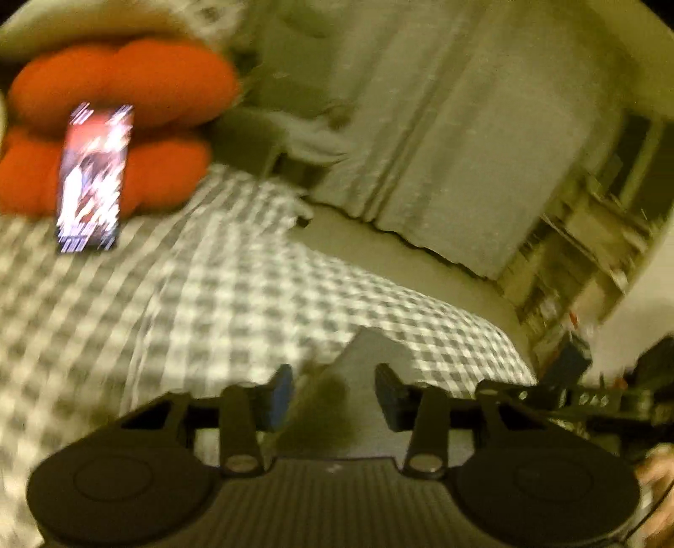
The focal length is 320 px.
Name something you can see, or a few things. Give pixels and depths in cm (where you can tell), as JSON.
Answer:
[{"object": "red puffy cushion", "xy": [165, 81], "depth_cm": 25.4}, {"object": "soft grey cloth garment", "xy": [367, 380]}, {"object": "lit rectangular phone", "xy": [94, 177], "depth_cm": 23.7}]

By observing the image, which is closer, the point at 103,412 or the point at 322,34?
the point at 103,412

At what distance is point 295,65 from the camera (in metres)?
1.22

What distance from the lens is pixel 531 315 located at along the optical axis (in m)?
1.82

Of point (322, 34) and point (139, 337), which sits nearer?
point (139, 337)

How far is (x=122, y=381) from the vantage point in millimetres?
184

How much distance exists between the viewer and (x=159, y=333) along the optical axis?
22.8 cm

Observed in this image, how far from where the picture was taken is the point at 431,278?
5.546ft

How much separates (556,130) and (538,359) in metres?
1.52

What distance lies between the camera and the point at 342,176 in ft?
5.73

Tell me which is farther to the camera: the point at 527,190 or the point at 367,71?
the point at 527,190

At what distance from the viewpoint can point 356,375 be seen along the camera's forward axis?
196 millimetres

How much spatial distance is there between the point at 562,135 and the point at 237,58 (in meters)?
2.06

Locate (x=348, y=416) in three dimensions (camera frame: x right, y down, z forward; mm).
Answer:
(9, 66, 169)

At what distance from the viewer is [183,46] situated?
273mm

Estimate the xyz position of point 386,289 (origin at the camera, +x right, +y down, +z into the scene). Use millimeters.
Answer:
(79, -13, 457)

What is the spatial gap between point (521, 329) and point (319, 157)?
1.57 metres

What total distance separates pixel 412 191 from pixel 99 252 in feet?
5.87
